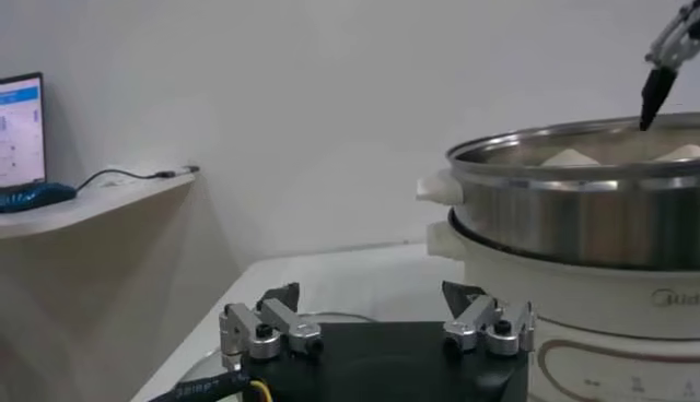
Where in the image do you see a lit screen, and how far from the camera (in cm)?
(20, 130), 74.8 cm

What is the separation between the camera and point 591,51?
610 millimetres

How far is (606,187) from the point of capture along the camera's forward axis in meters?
0.228

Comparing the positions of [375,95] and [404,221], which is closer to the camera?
[375,95]

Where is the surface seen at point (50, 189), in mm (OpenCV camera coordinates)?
(-482, -24, 566)

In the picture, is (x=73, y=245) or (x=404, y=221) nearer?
(x=404, y=221)

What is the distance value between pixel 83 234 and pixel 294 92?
0.589 m

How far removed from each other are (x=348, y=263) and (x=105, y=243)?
0.570 metres

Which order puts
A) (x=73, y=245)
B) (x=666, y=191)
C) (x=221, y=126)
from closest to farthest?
1. (x=666, y=191)
2. (x=221, y=126)
3. (x=73, y=245)

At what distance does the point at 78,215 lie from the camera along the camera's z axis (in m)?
0.483

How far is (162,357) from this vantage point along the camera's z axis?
87.5 cm

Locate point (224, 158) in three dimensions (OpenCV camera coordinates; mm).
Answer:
(-263, -93, 734)

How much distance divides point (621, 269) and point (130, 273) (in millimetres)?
915

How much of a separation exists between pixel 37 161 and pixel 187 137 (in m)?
0.328

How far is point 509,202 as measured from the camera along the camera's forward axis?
27.6 cm

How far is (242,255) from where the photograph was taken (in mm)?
783

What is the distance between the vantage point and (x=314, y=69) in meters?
0.671

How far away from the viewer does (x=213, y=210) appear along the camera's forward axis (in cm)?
76.4
